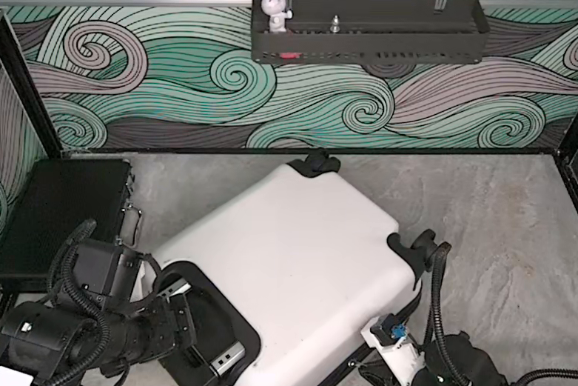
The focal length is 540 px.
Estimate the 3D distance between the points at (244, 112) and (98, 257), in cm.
70.5
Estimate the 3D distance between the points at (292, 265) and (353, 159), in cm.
48.9
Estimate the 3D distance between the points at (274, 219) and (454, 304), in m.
0.391
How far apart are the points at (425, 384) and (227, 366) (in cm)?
25.6
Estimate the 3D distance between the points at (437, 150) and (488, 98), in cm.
16.2
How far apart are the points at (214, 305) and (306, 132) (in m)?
0.573
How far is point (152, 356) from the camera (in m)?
0.631
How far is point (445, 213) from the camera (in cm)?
112.3
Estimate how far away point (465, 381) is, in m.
0.579
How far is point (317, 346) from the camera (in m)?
0.731
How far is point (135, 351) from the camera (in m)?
0.600
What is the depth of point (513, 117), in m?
1.218
